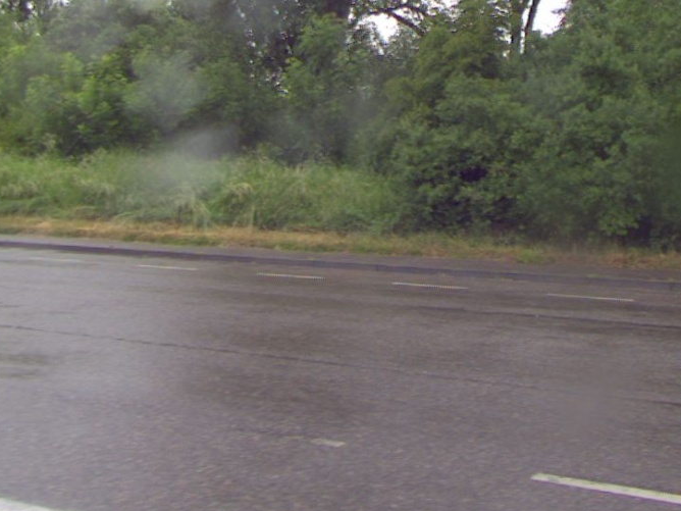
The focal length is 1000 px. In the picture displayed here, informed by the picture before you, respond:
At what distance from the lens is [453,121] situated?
1684 cm

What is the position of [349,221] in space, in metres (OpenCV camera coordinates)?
(0.13, -0.58, 17.38)

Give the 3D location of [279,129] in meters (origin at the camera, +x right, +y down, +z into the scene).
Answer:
(-1.79, -3.57, 29.20)

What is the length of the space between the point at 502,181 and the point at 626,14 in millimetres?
4307

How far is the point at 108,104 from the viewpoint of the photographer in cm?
2560

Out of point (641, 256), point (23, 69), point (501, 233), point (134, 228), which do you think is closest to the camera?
point (641, 256)

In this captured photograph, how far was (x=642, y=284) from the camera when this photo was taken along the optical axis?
12660 millimetres

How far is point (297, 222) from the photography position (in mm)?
17917

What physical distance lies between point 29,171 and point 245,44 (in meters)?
11.6

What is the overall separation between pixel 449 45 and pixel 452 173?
3.39 metres

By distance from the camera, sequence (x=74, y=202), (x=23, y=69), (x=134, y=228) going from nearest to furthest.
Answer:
(x=134, y=228) → (x=74, y=202) → (x=23, y=69)

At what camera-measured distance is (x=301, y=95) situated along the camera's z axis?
75.3 feet

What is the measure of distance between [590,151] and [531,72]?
121 inches

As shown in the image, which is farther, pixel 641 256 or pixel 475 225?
pixel 475 225

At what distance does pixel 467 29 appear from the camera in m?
18.0

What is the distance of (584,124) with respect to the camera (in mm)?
15403

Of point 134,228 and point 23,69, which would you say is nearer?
point 134,228

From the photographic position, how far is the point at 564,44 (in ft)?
59.7

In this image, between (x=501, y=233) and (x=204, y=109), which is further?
(x=204, y=109)

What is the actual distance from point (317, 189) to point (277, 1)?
1328 cm

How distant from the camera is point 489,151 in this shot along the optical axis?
1633cm

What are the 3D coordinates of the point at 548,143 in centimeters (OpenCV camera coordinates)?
(329, -171, 1588)

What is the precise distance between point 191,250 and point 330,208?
2890mm
